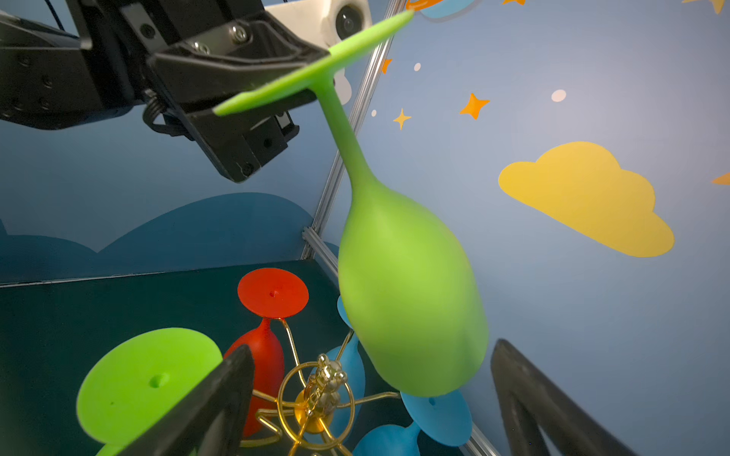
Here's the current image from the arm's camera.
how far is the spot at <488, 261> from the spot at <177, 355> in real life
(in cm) 51.8
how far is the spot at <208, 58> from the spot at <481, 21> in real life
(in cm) 64.7
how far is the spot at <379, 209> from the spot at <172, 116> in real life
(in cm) 15.7
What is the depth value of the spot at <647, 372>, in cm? 37.4
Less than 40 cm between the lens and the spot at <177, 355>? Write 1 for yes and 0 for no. 1
